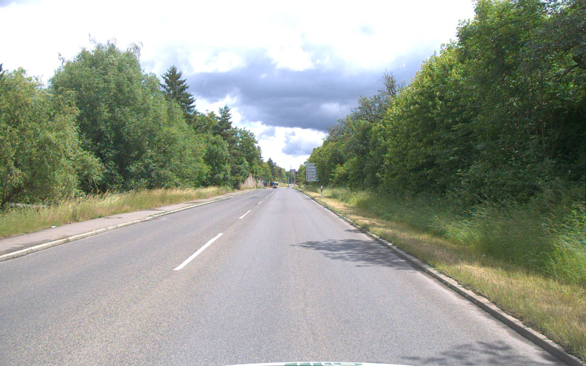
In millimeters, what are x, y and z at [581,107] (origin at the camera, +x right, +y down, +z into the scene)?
(8898, -2158, 15447)

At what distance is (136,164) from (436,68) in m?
24.9

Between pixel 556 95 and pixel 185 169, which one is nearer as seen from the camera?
pixel 556 95

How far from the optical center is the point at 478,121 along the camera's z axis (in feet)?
55.0

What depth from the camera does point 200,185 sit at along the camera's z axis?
5352 centimetres

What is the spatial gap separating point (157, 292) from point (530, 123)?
14.1 m

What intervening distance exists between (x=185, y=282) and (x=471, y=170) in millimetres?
11864

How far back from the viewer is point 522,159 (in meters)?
15.4

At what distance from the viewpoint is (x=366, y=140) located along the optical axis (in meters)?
45.3

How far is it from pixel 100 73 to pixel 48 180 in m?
17.2

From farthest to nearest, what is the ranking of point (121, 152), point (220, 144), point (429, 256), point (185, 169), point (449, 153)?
point (220, 144)
point (185, 169)
point (121, 152)
point (449, 153)
point (429, 256)

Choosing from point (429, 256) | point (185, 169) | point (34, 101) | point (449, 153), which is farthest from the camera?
point (185, 169)

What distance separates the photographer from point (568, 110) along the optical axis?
15.9 meters

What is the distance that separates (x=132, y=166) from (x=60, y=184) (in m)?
15.3

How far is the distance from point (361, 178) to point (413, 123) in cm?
2165

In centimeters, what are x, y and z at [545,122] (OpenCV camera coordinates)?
(768, -170, 1527)

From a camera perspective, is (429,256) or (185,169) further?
(185,169)

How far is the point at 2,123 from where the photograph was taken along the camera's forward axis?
2018 centimetres

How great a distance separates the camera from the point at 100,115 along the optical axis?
116ft

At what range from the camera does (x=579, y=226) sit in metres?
9.89

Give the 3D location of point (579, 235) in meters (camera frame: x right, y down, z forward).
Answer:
(5.62, 1.05, 9.82)

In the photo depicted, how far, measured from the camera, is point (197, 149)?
44264 mm

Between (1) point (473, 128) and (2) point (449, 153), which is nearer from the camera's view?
(1) point (473, 128)
